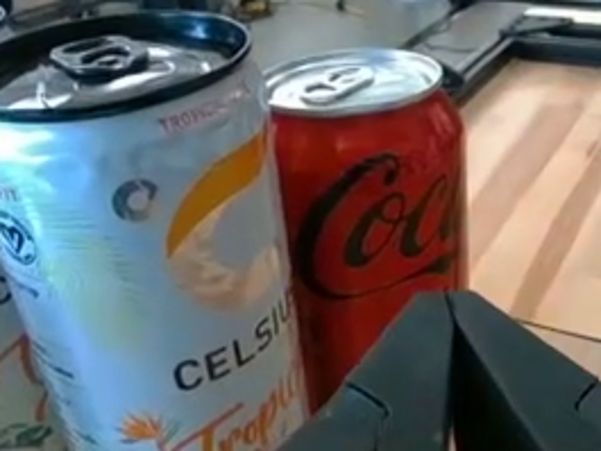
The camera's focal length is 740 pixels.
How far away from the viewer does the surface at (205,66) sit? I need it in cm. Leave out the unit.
13.4

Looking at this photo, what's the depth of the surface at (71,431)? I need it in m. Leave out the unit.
0.165

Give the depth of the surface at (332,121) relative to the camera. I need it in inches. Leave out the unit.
7.5

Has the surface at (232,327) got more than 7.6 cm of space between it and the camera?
Yes

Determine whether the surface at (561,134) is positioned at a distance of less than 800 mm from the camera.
Yes

